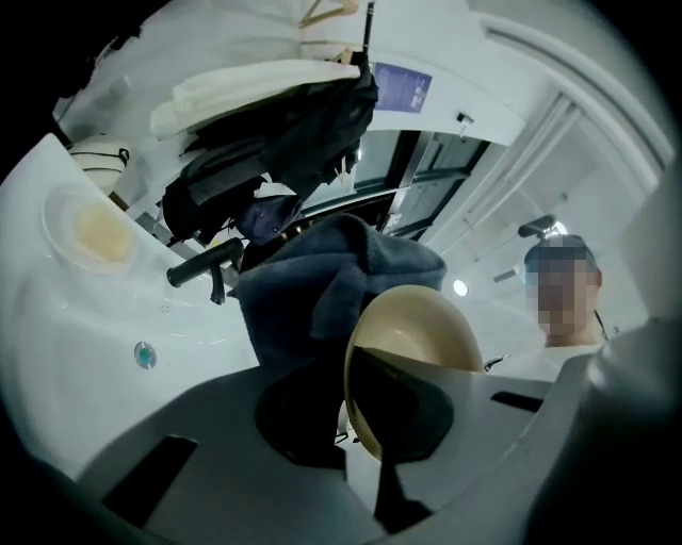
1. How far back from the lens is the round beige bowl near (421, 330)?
0.13 m.
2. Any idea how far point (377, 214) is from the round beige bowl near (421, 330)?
2.60 m.
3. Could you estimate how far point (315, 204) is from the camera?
1.76 m.
